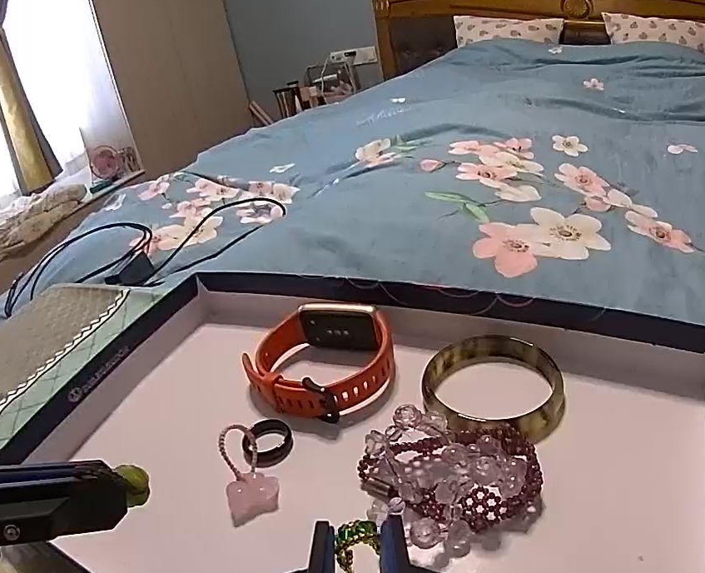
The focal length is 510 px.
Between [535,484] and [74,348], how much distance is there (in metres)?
0.33

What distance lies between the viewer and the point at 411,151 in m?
0.74

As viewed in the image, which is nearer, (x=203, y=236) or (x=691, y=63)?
(x=203, y=236)

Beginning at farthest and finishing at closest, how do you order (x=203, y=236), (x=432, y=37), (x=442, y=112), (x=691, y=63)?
(x=432, y=37)
(x=691, y=63)
(x=442, y=112)
(x=203, y=236)

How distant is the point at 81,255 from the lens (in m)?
0.83

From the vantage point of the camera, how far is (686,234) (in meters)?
0.52

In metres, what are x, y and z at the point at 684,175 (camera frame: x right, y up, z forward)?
(0.545, 0.221, 0.719)

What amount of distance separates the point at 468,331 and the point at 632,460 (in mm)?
101

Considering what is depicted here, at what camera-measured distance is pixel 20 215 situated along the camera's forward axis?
1.90 m

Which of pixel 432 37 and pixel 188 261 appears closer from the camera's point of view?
pixel 188 261

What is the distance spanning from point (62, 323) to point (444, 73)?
1595 millimetres

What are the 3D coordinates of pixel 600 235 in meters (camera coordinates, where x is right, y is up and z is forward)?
(0.253, 0.064, 0.486)

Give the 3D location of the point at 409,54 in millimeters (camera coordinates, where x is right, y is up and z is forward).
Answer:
(254, 1085, 2182)

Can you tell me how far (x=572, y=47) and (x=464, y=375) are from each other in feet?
6.02

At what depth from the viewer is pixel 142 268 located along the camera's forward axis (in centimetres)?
72.9

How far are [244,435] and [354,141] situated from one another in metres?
0.87

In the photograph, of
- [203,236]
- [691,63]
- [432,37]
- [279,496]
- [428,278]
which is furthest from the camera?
[432,37]

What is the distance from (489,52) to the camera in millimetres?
1743

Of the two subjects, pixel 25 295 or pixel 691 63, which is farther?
pixel 691 63

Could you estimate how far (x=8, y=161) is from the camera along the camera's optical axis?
2.11 metres

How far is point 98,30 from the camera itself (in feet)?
6.68

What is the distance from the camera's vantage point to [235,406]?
0.24m

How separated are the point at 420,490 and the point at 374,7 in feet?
8.16
